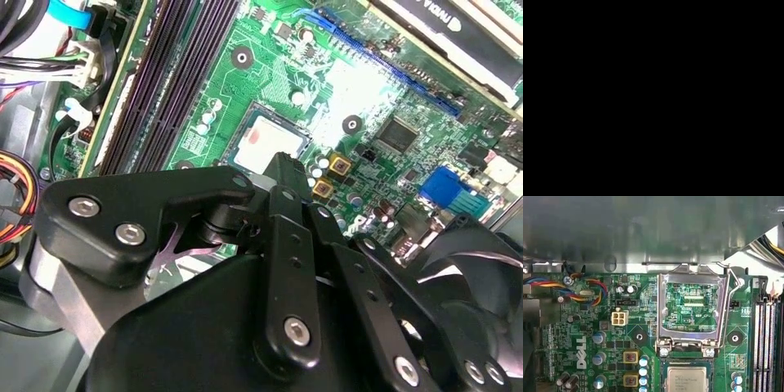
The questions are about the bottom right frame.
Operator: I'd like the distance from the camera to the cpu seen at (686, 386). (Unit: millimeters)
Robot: It's about 194 millimeters away.
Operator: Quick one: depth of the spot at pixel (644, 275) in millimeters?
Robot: 203 millimeters, roughly.
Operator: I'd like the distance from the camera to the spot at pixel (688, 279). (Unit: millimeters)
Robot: 171 millimeters.
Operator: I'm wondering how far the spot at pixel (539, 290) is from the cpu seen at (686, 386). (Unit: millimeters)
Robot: It's about 130 millimeters.
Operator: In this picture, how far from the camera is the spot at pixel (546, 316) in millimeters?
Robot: It's about 188 millimeters away.
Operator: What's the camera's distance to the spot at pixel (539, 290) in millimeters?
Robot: Depth: 192 millimeters.
